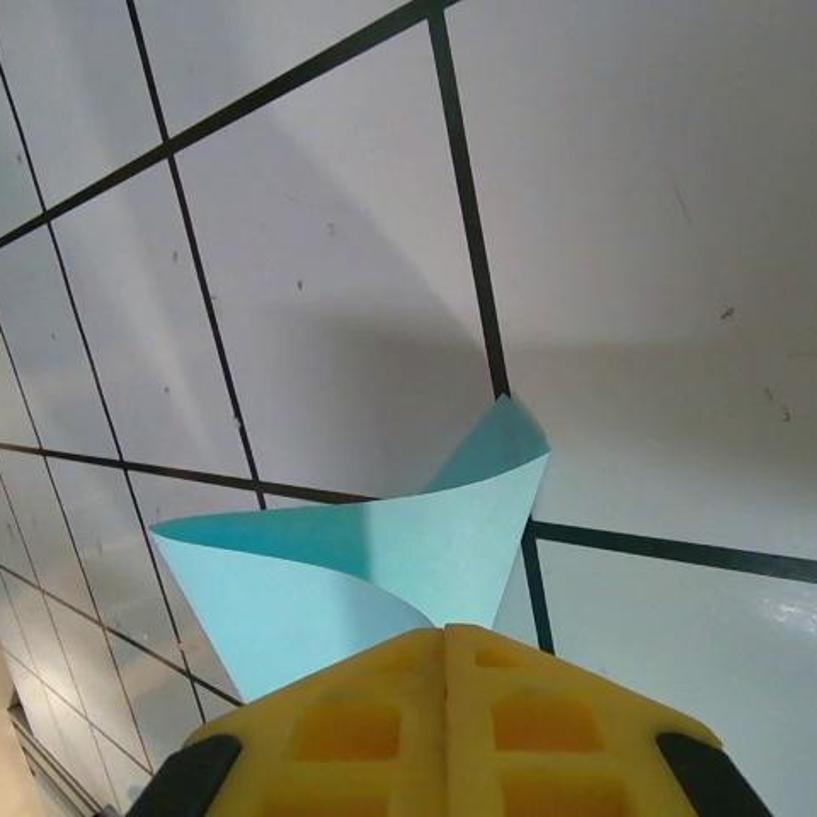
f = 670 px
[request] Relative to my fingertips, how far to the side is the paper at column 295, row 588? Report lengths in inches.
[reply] Looks like 1.0 in to the left.
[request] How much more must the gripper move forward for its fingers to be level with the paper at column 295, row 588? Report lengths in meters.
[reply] 0.026 m or so.
